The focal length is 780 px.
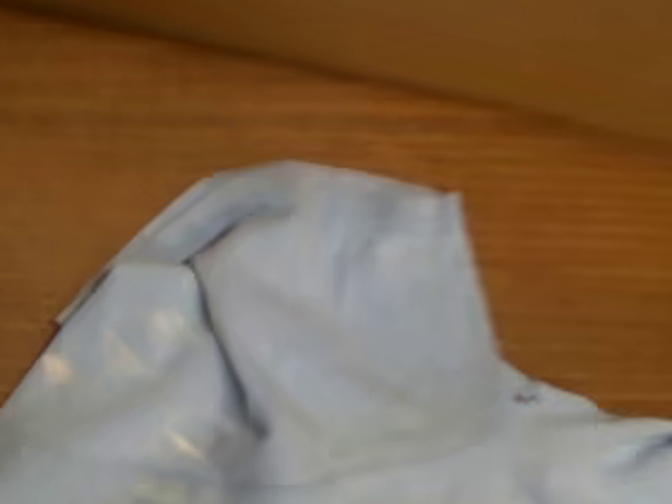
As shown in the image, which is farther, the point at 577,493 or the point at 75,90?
the point at 577,493

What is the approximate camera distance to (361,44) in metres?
0.327

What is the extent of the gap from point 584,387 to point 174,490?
0.187 meters

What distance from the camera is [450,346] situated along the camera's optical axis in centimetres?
32.8

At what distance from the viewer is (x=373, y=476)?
11.75 inches

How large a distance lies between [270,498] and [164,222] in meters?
0.111

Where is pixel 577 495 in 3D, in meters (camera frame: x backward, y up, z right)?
(-0.327, -0.106, 0.105)

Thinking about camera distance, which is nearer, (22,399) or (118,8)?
(22,399)

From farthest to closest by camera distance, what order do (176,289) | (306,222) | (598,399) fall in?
(598,399), (306,222), (176,289)

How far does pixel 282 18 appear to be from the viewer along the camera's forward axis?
0.310m

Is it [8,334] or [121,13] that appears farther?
[121,13]

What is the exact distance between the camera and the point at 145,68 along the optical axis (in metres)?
0.320

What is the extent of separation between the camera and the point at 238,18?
0.311 metres

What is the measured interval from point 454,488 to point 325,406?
6.4cm

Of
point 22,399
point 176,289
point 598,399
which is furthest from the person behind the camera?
point 598,399

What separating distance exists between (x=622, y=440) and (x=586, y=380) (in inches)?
1.26

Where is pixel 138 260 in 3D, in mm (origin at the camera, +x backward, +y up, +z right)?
(-294, -4, -73)

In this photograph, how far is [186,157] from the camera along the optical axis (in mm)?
314

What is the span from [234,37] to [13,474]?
18.5 cm

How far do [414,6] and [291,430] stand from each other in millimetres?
168

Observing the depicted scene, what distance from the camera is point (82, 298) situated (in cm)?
28.2

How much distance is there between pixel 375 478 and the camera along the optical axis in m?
0.298

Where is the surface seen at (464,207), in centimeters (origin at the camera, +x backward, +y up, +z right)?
(-35.4, 2.0, 5.9)
